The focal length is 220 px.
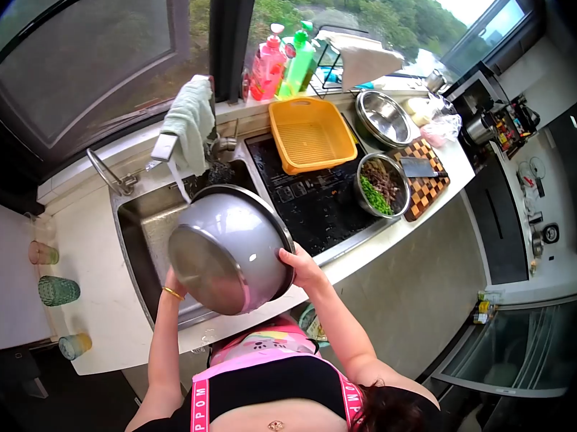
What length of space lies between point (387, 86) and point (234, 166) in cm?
79.0

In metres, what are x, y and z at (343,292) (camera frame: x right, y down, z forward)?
(0.364, 0.506, 1.380)

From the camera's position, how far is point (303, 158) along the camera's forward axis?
697 mm

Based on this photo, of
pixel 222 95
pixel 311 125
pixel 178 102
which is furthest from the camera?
pixel 311 125

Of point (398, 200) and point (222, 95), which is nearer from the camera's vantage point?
point (222, 95)

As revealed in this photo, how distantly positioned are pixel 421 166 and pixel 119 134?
3.686ft

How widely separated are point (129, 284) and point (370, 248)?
2.532 ft

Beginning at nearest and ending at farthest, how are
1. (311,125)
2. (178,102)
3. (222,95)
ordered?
(178,102) → (222,95) → (311,125)

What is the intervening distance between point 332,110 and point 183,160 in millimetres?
536

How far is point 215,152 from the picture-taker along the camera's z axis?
59.6cm

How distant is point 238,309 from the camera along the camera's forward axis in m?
0.357

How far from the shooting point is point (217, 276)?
0.344m

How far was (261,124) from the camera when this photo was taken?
695 mm

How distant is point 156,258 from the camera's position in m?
0.673

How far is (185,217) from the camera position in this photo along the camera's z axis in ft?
1.223

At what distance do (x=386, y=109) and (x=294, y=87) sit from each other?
417 mm

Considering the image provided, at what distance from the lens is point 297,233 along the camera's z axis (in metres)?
0.658

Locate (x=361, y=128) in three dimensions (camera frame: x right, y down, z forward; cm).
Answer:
(30.1, -35.5, 82.1)

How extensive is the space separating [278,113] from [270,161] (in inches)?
6.60

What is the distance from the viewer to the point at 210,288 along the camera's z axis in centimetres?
36.2

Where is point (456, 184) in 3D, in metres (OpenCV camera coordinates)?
(0.870, -0.152, 0.892)
